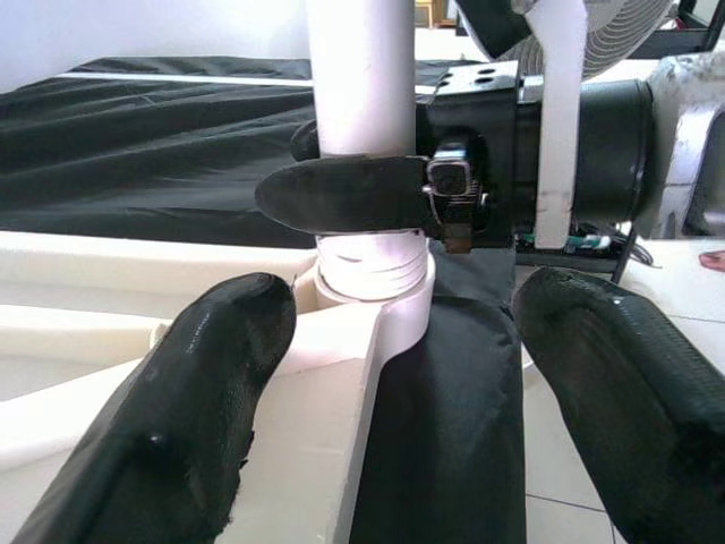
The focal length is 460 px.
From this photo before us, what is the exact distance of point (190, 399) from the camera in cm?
6.1

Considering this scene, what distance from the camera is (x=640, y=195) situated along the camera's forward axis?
134 mm

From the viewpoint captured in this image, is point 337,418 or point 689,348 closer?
point 689,348

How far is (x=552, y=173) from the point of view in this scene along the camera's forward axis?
12.9 centimetres

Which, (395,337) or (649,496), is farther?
(395,337)

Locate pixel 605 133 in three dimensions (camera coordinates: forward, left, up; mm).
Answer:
(128, -67, 39)

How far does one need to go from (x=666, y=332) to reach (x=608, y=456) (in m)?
0.021

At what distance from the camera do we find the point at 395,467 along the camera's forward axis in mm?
194

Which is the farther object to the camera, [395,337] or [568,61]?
[395,337]

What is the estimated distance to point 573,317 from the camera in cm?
7.9

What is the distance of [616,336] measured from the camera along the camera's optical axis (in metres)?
0.068

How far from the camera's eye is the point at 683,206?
0.127 metres

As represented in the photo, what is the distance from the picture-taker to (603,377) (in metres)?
0.070

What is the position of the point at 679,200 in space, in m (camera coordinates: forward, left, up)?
(0.126, -0.087, 0.020)

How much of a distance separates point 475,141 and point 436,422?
5.24 inches

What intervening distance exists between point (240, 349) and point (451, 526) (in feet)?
0.469

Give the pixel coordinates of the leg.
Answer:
(359,79)

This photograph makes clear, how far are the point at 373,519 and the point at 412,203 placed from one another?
12.1 cm
